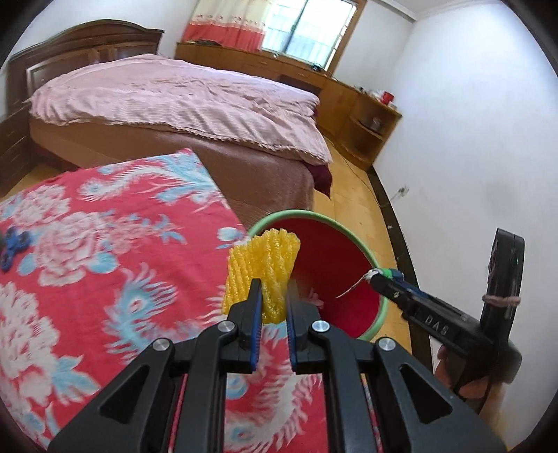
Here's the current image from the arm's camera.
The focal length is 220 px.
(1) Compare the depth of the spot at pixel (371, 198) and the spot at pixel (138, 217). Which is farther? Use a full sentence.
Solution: Comparing the spot at pixel (371, 198) with the spot at pixel (138, 217), the object at greater depth is the spot at pixel (371, 198).
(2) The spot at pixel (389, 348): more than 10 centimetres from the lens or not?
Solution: no
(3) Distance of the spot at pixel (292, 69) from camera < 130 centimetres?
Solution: no
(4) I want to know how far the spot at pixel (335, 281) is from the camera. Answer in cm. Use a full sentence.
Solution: Looking through the camera, the spot at pixel (335, 281) is about 44.2 centimetres away.
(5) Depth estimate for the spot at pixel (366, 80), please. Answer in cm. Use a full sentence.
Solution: Seen from the camera, the spot at pixel (366, 80) lies at a depth of 238.4 centimetres.
